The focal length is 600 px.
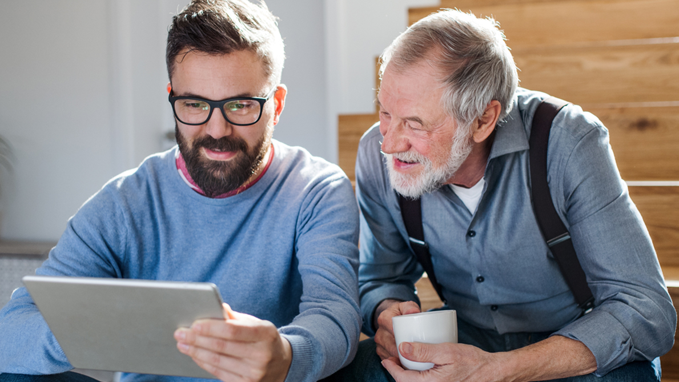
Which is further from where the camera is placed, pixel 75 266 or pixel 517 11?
pixel 517 11

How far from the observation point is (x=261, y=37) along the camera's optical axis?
1234 millimetres

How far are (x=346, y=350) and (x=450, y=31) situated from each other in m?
0.68

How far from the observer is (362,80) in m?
2.78

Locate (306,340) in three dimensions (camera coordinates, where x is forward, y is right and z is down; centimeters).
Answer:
(92, -5, 23)

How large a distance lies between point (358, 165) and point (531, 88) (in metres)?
0.99

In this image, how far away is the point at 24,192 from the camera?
323 cm

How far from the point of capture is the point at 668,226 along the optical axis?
1.71 meters

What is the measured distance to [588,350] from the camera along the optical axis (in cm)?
108

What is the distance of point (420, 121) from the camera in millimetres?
1239

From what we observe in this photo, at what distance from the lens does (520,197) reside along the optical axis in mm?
1279

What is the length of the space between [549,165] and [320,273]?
538 mm

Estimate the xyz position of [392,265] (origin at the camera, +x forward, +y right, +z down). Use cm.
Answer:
(141, 13, 18)

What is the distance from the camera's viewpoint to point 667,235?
1.72 meters

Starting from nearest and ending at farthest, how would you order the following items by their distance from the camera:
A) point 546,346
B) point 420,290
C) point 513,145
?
point 546,346
point 513,145
point 420,290

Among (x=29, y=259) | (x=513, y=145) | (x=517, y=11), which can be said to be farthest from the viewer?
(x=29, y=259)

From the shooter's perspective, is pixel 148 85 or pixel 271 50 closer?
pixel 271 50

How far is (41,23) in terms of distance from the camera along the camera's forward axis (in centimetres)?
308

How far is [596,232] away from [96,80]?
263 centimetres

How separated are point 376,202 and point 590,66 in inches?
45.1

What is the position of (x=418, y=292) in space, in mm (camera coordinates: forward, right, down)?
(1674, 221, 284)

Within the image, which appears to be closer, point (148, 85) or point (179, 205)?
point (179, 205)

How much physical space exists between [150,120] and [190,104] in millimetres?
2081
